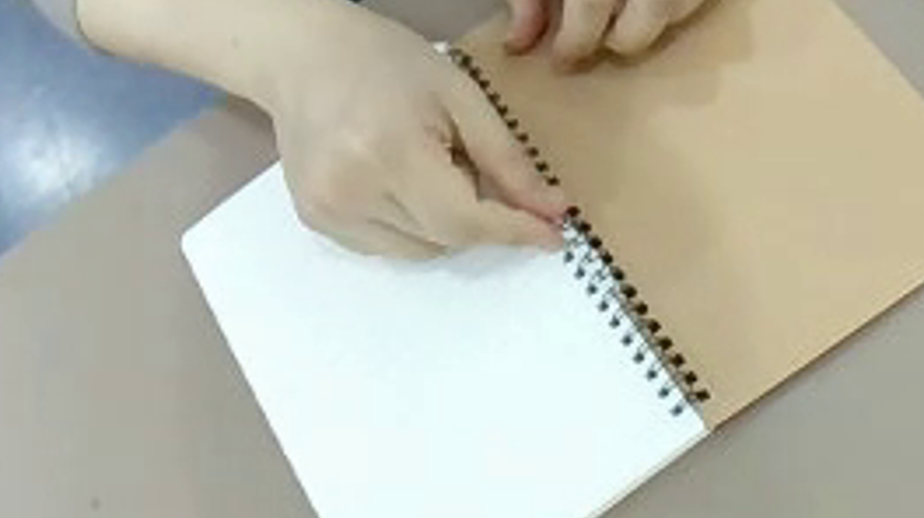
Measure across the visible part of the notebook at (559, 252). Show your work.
True size ≈ 28.1 cm
Opposite edges: (285, 450), (862, 36)
Apparent size = √((862 - 285)² + (450 - 36)²) = 710 px
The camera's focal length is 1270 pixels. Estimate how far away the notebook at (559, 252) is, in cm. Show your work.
Depth = focal length × true size / apparent size = 1270 × 28.1 / 710 = 50.3 cm
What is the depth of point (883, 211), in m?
0.461
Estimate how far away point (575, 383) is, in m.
0.465
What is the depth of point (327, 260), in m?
0.508
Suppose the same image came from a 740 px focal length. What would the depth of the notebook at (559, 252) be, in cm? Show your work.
Depth = focal length × true size / apparent size = 740 × 28.1 / 710 = 29.3 cm
